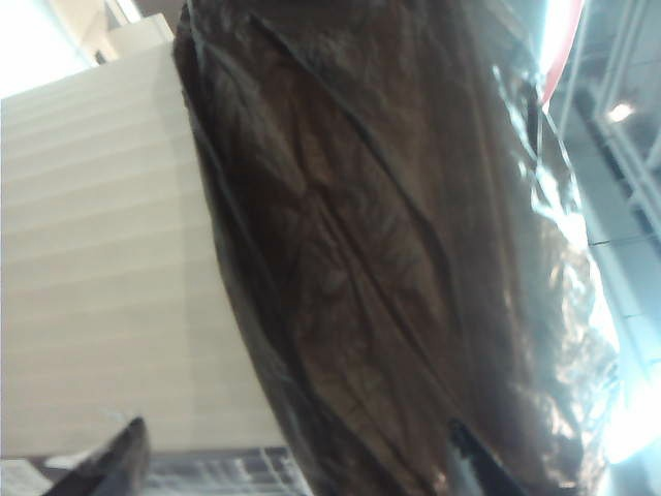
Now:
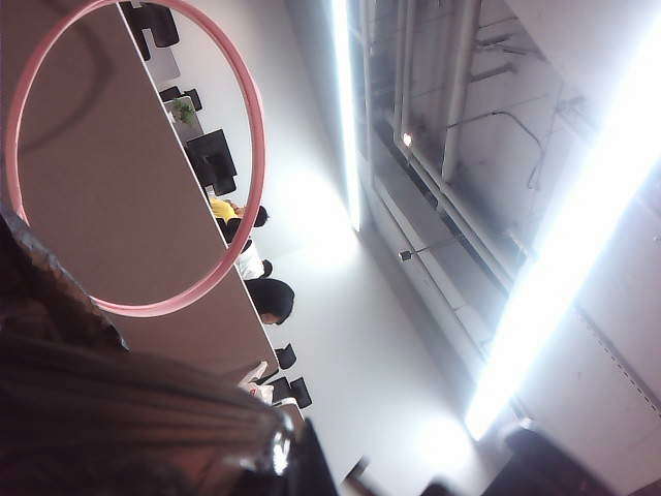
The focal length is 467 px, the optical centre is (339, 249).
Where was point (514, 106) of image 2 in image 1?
out of view
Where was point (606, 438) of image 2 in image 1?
out of view
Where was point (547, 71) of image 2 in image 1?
out of view
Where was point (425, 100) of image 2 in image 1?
[645, 72]
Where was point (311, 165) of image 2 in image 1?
hidden
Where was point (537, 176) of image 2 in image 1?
out of view
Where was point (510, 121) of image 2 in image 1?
out of view
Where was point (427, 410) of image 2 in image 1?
hidden
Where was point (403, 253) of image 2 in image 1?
hidden
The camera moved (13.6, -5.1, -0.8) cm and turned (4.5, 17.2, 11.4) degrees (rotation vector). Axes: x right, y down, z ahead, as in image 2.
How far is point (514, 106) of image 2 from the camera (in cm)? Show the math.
In image 1: out of view, so can't triangulate
Depth by eye: about 352.0 cm
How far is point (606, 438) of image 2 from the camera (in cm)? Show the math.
In image 1: out of view, so can't triangulate
Depth by eye: about 299.1 cm
